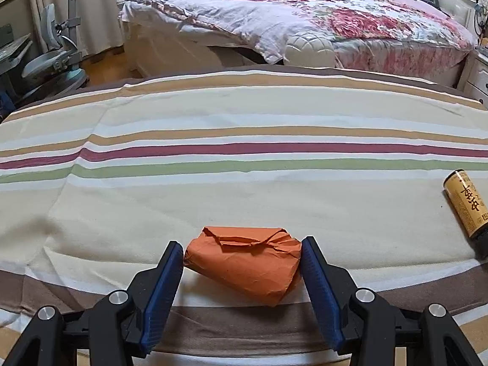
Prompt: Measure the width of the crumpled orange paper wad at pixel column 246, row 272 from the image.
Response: 3.0 centimetres

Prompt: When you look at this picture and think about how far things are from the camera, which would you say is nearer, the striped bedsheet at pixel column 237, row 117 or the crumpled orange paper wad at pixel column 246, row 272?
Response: the crumpled orange paper wad

